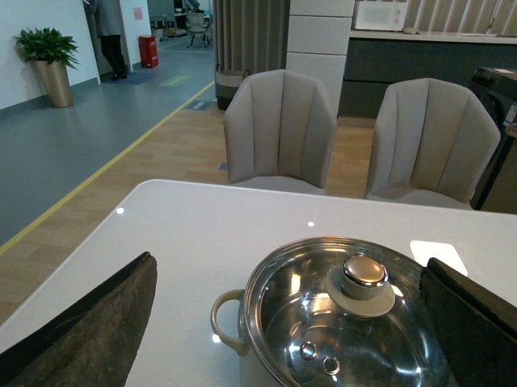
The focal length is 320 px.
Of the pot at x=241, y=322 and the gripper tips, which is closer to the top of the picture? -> the gripper tips
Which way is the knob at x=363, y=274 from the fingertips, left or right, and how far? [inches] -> right: 3.8
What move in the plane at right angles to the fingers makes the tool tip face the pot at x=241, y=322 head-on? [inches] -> left: 1.0, down: 8.5
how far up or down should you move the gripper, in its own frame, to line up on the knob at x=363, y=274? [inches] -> down: 6.0
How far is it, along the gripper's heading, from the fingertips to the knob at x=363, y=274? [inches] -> 6.2
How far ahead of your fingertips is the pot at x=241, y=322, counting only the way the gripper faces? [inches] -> 6.0
